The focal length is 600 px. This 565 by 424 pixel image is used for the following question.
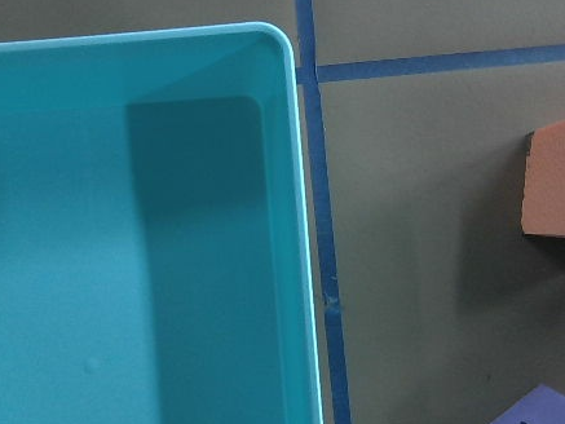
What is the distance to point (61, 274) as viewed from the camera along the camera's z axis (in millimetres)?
352

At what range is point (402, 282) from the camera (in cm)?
36.7

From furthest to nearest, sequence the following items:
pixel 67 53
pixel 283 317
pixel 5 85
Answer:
pixel 283 317 → pixel 5 85 → pixel 67 53

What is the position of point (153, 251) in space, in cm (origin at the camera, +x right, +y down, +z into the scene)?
(-7.7, 2.4, 35.5)

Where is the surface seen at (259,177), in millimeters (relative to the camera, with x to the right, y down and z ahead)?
(-14, -21, 359)

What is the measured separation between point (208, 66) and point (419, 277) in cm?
17.8

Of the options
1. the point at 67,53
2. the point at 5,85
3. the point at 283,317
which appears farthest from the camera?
the point at 283,317

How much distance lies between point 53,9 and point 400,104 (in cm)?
21.5

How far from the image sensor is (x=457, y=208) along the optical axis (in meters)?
0.368

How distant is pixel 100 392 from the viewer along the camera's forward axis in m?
0.354

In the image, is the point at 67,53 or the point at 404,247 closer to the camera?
the point at 67,53

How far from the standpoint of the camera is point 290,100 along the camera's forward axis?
25.8cm

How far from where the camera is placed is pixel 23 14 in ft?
1.154

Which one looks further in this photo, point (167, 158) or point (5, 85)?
point (167, 158)

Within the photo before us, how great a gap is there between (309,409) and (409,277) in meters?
0.130

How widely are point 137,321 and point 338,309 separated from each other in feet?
0.396

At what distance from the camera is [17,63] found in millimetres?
265

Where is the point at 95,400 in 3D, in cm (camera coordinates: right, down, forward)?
(-11.2, 11.3, 35.4)

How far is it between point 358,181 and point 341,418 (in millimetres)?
144

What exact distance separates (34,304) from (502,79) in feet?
1.023

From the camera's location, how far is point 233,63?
0.299 meters

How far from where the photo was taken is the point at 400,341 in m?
0.367

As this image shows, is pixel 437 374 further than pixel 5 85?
Yes
